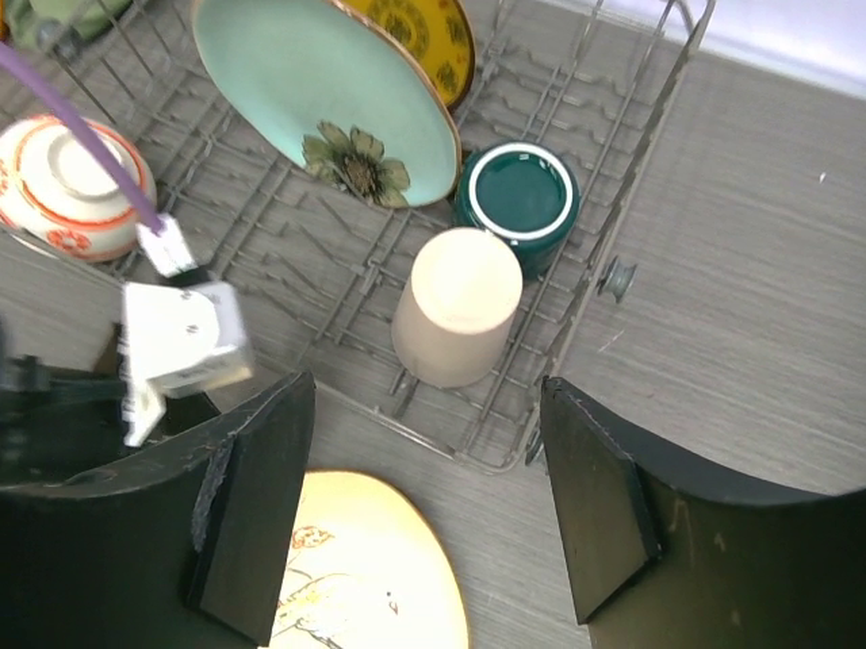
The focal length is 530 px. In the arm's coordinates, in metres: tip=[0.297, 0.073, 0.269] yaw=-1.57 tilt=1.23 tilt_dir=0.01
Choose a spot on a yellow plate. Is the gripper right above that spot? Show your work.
Yellow plate: at (430, 27)
Spot straight below the gripper: (434, 470)
Offset right in the image ≈ -0.004 m
Offset up in the image ≈ 0.319 m
Image right, in the arm's axes = (cos(yaw), sin(yaw)) = (cos(-1.57), sin(-1.57)) = (0.001, -1.000)
Image up, in the arm's axes = (-sin(yaw), cos(yaw)) = (1.000, 0.001)
Move = offset right × image right + offset up × image up = -0.004 × (0.001, -1.000) + 0.319 × (1.000, 0.001) = (0.319, 0.004) m
New position = tip + move = (0.297, 0.073) + (0.319, 0.004) = (0.616, 0.077) m
Length of the move = √(0.319² + 0.004²) = 0.319 m
Lined up (within 0.02 m)? 0.319 ≥ 0.02, so no
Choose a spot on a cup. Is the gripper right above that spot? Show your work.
Cup: at (455, 311)
Spot straight below the gripper: (434, 470)
Offset right in the image ≈ 0.013 m
Offset up in the image ≈ 0.069 m
Image right, in the arm's axes = (cos(yaw), sin(yaw)) = (cos(-1.57), sin(-1.57)) = (0.001, -1.000)
Image up, in the arm's axes = (-sin(yaw), cos(yaw)) = (1.000, 0.001)
Move = offset right × image right + offset up × image up = 0.013 × (0.001, -1.000) + 0.069 × (1.000, 0.001) = (0.069, -0.013) m
New position = tip + move = (0.297, 0.073) + (0.069, -0.013) = (0.366, 0.060) m
Length of the move = √(0.069² + (-0.013)²) = 0.070 m
Lined up (within 0.02 m)? 0.070 ≥ 0.02, so no
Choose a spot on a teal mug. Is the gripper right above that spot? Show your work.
Teal mug: at (518, 192)
Spot straight below the gripper: (434, 470)
Offset right in the image ≈ 0.057 m
Offset up in the image ≈ 0.171 m
Image right, in the arm's axes = (cos(yaw), sin(yaw)) = (cos(-1.57), sin(-1.57)) = (0.001, -1.000)
Image up, in the arm's axes = (-sin(yaw), cos(yaw)) = (1.000, 0.001)
Move = offset right × image right + offset up × image up = 0.057 × (0.001, -1.000) + 0.171 × (1.000, 0.001) = (0.171, -0.057) m
New position = tip + move = (0.297, 0.073) + (0.171, -0.057) = (0.468, 0.016) m
Length of the move = √(0.171² + (-0.057)²) = 0.180 m
Lined up (within 0.02 m)? 0.180 ≥ 0.02, so no
